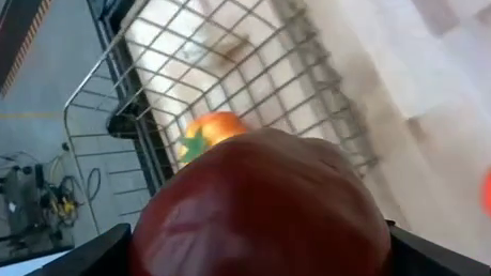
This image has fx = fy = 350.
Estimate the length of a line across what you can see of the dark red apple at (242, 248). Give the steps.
Real span ≈ 6.6 cm
Opposite edges: (129, 248), (389, 248)
Apparent span = 389 - 129 = 260 px
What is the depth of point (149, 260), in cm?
8.2
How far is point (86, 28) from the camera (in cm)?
216.9
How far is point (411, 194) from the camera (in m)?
0.277
